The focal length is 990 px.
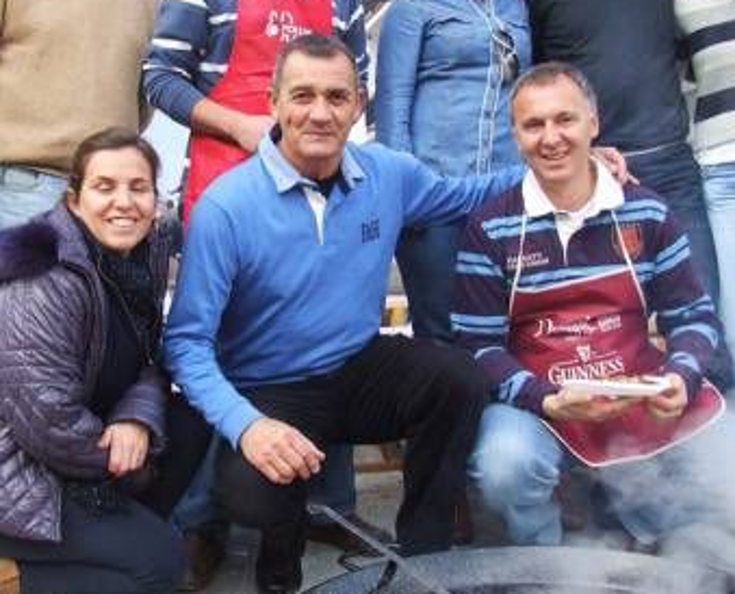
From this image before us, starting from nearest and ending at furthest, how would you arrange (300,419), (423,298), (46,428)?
(46,428)
(300,419)
(423,298)

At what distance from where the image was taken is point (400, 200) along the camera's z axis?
9.37 feet

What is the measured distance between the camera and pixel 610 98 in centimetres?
307

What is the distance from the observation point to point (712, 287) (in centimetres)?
321

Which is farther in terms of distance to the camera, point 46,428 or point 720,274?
point 720,274

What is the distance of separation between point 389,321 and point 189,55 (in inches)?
61.5

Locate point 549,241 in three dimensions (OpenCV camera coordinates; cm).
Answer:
(49, -15, 267)

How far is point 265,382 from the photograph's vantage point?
106 inches

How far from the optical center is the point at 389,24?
10.2ft

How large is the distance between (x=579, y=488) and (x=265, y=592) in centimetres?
109

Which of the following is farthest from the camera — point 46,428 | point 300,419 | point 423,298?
point 423,298

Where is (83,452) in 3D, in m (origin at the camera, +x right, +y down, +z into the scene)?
(-0.66, 0.36, 2.27)

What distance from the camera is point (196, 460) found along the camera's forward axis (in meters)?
2.64

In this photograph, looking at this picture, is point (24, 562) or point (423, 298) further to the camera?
point (423, 298)

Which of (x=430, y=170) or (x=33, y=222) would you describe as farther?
(x=430, y=170)

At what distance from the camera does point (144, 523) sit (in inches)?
94.5

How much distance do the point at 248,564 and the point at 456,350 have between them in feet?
3.12

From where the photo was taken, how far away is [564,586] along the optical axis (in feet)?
7.51

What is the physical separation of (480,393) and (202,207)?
2.90 feet

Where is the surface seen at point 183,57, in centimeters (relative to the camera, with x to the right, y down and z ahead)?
(-55, -71, 289)

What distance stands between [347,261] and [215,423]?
62 cm

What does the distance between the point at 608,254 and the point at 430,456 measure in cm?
73

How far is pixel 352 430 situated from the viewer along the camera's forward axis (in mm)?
2734
